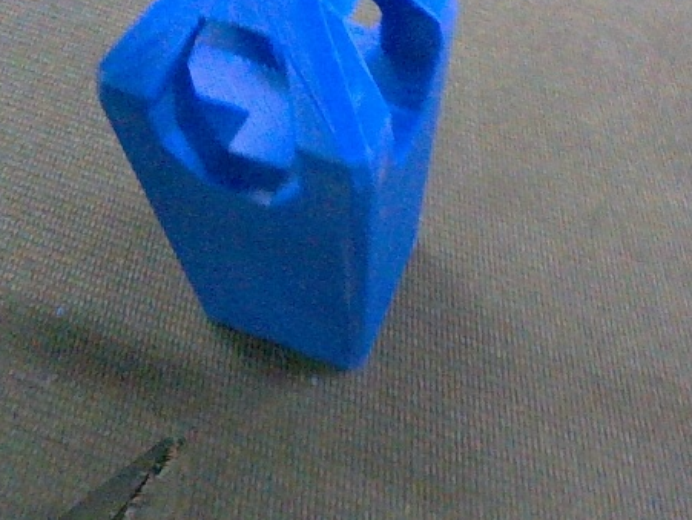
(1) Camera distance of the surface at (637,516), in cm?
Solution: The depth is 13.6 cm.
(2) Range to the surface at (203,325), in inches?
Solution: 6.1 in, roughly.
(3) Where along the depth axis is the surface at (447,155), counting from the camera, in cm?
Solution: It's about 18.6 cm away.
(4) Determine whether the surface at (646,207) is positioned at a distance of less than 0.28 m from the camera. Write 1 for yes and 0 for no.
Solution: 1
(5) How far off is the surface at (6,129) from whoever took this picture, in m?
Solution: The depth is 0.184 m.
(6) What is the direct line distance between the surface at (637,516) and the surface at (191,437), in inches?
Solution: My estimate is 4.1 in.
